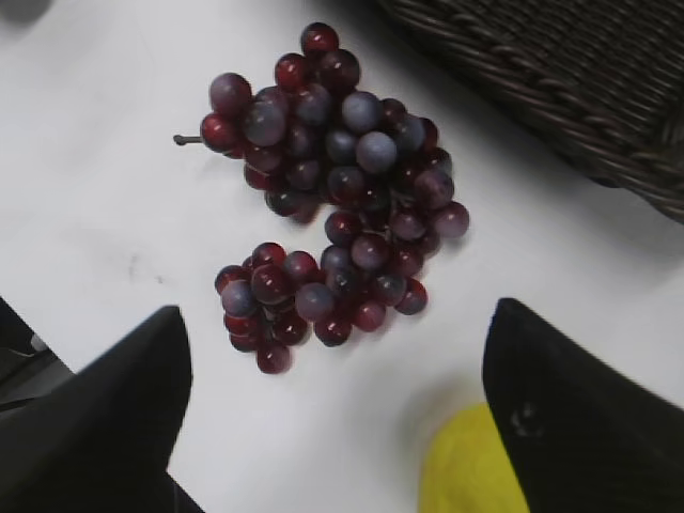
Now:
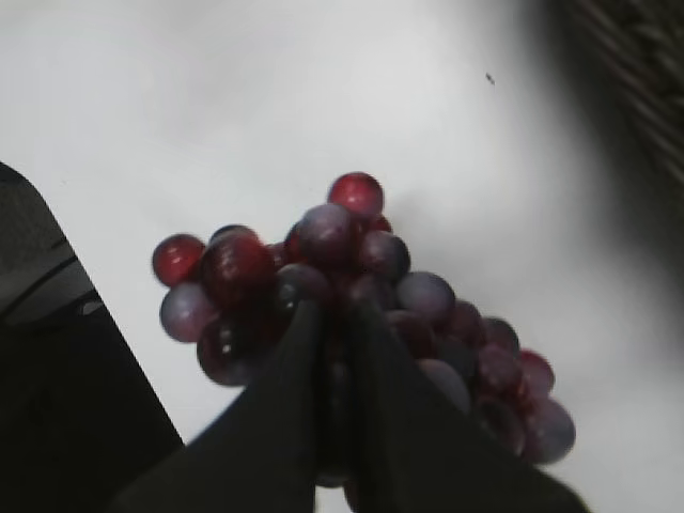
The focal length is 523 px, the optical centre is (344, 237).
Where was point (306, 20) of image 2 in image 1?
[149, 28]
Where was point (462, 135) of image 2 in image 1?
hidden
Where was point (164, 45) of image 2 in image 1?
[39, 86]
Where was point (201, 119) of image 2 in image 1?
[84, 134]
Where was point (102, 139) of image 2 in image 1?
[1, 183]
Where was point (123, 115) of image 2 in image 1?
[16, 156]
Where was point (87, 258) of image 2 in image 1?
[8, 296]
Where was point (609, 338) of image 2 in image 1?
[465, 187]
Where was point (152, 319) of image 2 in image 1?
[82, 330]
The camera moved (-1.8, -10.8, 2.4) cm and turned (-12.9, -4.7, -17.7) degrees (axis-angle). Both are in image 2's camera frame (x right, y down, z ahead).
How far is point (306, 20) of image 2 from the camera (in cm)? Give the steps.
Same point in image 1: (149, 28)
Lens distortion: small
Corrected for the turn = (149, 28) rotated by (12.9, 4.7, 17.7) degrees = (272, -168)
Shift in y = -168 − 20 = -188 px
Pixels from centre = -168 − 237 = -405 px
Depth = (focal length × move down − pixels from centre × move ahead) / shift = (523 × (-10.8) − (-405) × 2.4) / (-188) = (-5648.4 − (-972)) / (-188) = -4676.4 / (-188) = 24.9 cm
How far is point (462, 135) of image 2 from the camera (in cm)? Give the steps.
Same point in image 1: hidden, so can't triangulate
Estimated depth ≈ 24.2 cm
